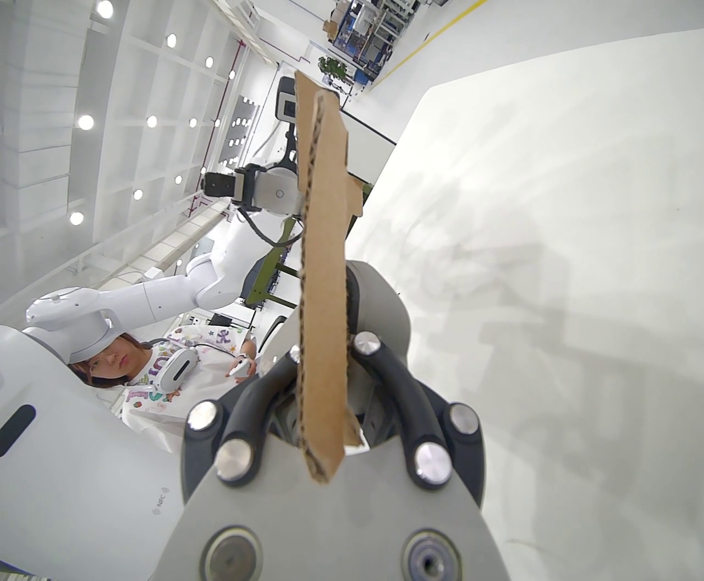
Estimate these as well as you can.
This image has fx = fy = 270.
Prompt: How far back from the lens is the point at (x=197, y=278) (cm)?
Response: 54.7 centimeters

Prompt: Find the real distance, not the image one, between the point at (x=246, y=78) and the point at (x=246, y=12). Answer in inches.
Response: 55.1 inches

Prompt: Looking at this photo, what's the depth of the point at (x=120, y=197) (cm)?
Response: 465.0 centimeters

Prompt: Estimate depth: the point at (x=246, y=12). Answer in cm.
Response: 439.0 centimeters

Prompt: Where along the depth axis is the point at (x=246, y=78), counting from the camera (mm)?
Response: 5678 millimeters

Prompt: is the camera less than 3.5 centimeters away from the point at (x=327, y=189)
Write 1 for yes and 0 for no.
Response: 0

